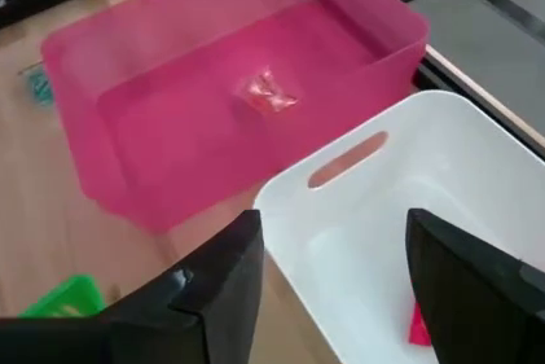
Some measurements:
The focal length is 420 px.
Q1. Estimate the gripper-frame move that brings the fingertips to the green basket at (x=71, y=299). (in millimeters) Use a full sentence.
A1. Relative to the jaws and in their own frame, the green basket at (x=71, y=299) is 138 mm to the left, 95 mm down and 91 mm forward.

Q2. What is the lateral distance, with direction, from the gripper tips to the white bin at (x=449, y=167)? (in millimeters) Use a full sentence.
A2. Measured left/right from the fingertips, the white bin sits 86 mm to the right.

Q3. What forward advance puts the fingertips level with the white bin? (in millimeters) Use a full sentence.
A3. The white bin lies ahead of the gripper tips, along the gripper axis, by 166 mm.

